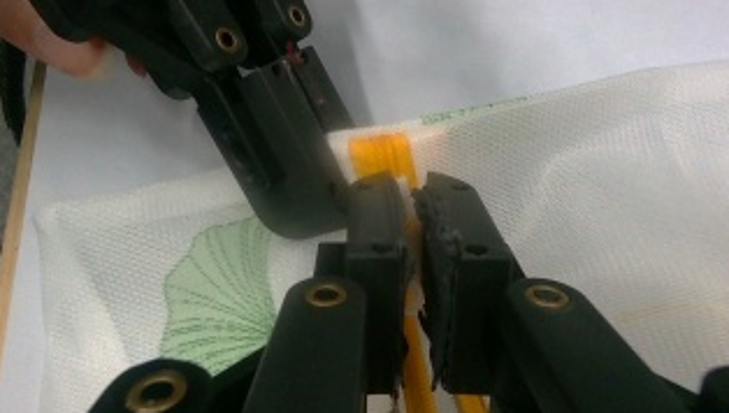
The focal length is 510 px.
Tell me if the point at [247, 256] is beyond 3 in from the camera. yes
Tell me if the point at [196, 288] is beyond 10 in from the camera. no
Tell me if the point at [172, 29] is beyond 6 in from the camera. no
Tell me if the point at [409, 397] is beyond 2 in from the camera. yes
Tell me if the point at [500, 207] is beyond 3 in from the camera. yes
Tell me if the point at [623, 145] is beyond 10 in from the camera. no
